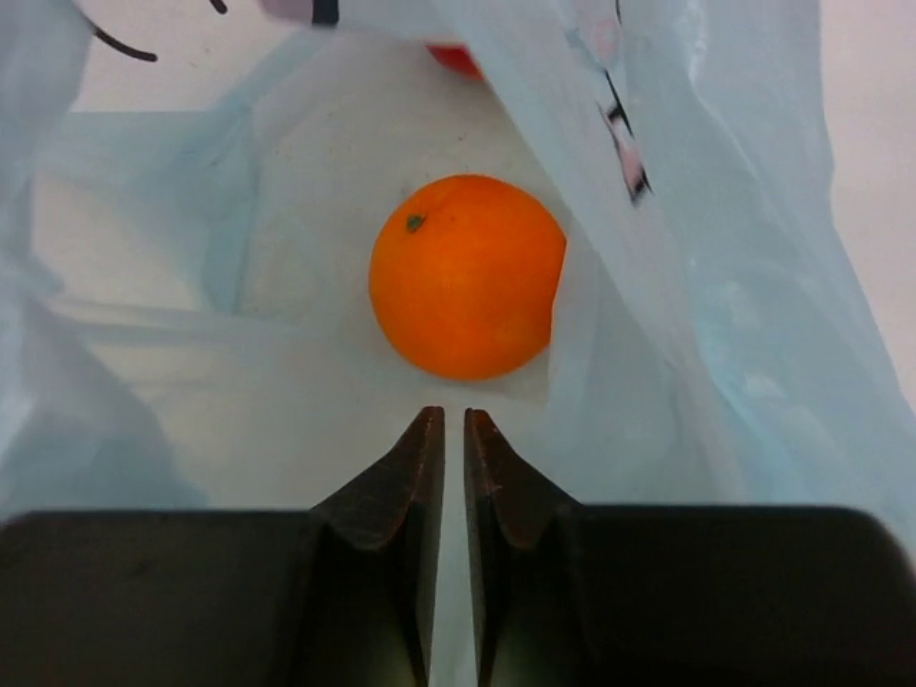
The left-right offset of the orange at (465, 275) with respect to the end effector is 0.4 centimeters right.
